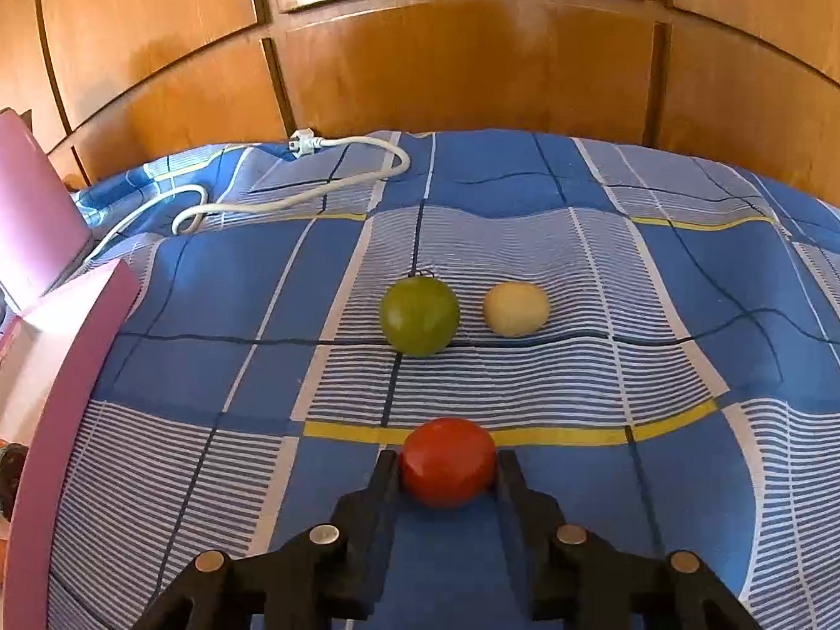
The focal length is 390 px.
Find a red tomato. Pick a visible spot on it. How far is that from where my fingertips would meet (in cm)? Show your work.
Where the fingertips would meet: pixel (449, 464), depth ~ 12.9 cm
Red tomato: pixel (449, 456), depth ~ 11.0 cm
Ahead = object depth - fingertip depth = 11.0 - 12.9 = -1.9 cm
Right of the fingertips ~ 0.0 cm
Down from the fingertips ~ -0.8 cm
Distance = sqrt(ahead**2 + right**2 + down**2) = sqrt((-1.9)**2 + 0.0**2 + (-0.8)**2) = 2.1 cm
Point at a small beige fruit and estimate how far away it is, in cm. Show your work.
Location: (515, 307)
Opposite edges: (482, 309), (549, 309)
Span in the image = 549 - 482 = 67 px
Physical span ~ 2.8 cm
Depth = focal length * physical span / span in the image = 390 * 2.8 / 67 = 16.3 cm
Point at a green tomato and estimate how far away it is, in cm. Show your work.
Location: (417, 312)
Opposite edges: (419, 275), (419, 356)
Span in the image = 356 - 275 = 81 px
Physical span ~ 3.3 cm
Depth = focal length * physical span / span in the image = 390 * 3.3 / 81 = 15.9 cm
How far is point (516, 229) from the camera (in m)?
0.22
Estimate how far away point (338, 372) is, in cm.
16.2
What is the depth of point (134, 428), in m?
0.14
